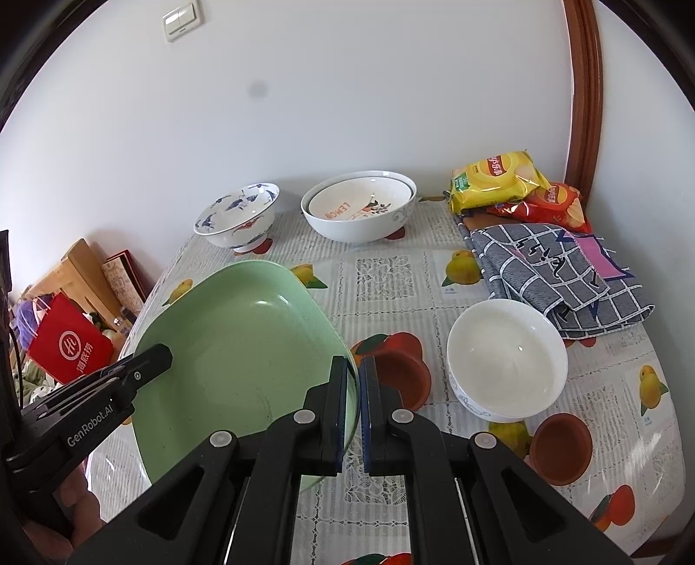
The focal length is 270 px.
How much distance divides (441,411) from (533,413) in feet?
0.31

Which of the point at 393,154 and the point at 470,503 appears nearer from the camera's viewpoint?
the point at 470,503

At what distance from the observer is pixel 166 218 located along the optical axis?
0.57 metres

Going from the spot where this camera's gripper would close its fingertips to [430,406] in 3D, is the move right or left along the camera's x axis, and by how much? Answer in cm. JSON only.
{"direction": "right", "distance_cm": 7.6}

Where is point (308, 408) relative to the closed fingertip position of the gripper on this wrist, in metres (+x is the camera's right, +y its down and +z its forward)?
(-0.016, 0.002, -0.044)

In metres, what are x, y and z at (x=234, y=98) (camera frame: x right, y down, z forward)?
(-0.238, -0.398, 0.392)

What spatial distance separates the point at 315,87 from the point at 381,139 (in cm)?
16.9

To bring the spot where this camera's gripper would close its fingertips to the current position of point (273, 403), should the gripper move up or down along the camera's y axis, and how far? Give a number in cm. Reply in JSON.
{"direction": "down", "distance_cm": 2.7}

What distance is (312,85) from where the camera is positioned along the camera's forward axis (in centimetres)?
38.7

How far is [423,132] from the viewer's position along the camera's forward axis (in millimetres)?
448

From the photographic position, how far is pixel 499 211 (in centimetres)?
41.4

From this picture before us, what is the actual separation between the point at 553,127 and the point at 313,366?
675mm

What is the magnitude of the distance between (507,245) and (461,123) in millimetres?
295

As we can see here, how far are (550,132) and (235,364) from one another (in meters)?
0.70

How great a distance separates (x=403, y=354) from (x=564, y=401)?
19.5cm

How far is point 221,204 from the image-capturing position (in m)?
0.50

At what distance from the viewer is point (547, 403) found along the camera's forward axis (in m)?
0.17

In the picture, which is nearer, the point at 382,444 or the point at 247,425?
the point at 382,444

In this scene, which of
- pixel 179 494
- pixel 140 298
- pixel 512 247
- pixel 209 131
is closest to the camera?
pixel 179 494

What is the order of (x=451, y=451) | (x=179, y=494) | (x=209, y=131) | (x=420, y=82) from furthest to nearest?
(x=209, y=131) > (x=420, y=82) > (x=451, y=451) > (x=179, y=494)

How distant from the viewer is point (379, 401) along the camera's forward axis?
8.4cm

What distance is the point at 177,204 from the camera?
547mm

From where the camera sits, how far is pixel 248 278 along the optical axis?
17.0 centimetres

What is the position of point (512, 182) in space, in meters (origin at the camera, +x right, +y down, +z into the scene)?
(0.261, -0.187, 0.354)

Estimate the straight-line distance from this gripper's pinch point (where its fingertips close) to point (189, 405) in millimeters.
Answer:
117

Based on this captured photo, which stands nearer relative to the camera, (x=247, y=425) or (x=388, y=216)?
(x=247, y=425)

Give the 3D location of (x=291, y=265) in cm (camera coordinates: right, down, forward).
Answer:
(-9.9, -5.1, 42.5)
